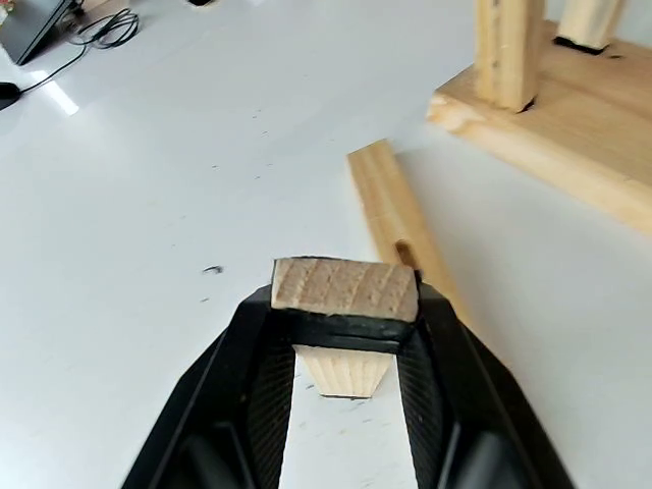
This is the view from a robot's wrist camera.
Question: Assess if point (24, 393) is at a larger distance from the camera than point (611, 453).
Answer: Yes.

Question: Assess if point (372, 363) is at a larger distance from the camera than point (192, 109).
Answer: No.

Question: Assess if point (160, 210) is at a larger distance from the camera than point (134, 341).
Answer: Yes.

Question: Camera distance of point (551, 171)? [centimetres]
Answer: 19.3

Question: What's the length of the vector from point (24, 393) to point (192, 109)? [centimetres]
Answer: 27.3

